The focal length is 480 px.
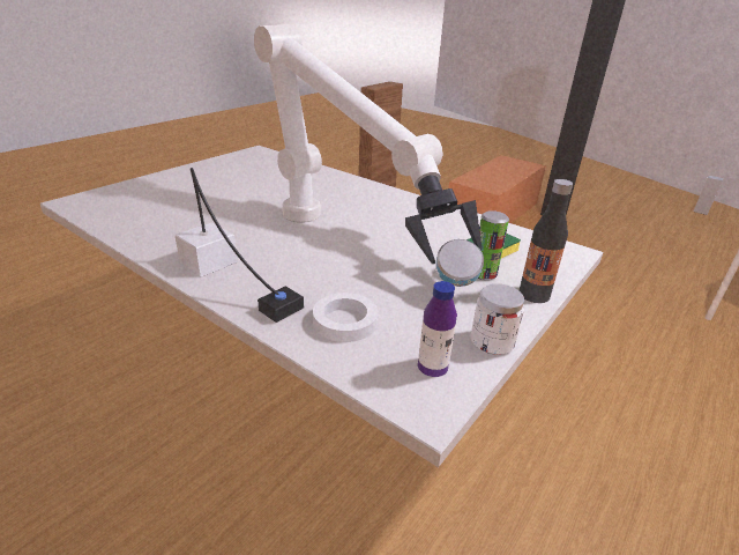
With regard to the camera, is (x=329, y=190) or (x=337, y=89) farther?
(x=329, y=190)

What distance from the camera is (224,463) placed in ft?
5.022

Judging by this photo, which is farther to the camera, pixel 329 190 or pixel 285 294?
pixel 329 190

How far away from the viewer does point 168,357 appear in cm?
193.9

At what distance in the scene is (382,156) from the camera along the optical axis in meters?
2.612

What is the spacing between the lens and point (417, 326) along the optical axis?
2.771 feet

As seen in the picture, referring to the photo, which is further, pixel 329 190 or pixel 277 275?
pixel 329 190

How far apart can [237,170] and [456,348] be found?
99.3 centimetres

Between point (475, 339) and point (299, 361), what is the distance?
11.34 inches

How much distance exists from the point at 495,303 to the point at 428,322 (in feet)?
0.401

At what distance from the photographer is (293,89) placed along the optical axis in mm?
1075

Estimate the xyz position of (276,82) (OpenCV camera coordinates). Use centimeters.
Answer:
(-20.7, -43.2, 106.7)

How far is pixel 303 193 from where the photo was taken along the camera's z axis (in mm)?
1166

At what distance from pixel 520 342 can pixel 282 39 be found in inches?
31.00

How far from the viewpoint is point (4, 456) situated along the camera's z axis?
1.518 meters

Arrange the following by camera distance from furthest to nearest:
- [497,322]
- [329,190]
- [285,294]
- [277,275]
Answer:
[329,190] → [277,275] → [285,294] → [497,322]

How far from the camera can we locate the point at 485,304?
754 mm

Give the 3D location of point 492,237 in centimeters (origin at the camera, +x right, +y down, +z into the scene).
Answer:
(23.8, -7.7, 93.2)

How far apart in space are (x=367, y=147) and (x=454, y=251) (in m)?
1.772

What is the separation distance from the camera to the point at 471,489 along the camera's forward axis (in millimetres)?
1487

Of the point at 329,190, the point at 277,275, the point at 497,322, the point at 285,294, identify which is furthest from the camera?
the point at 329,190

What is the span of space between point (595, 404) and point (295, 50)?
1603mm

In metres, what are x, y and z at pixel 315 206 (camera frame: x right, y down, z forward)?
(-0.133, -0.176, 1.190)
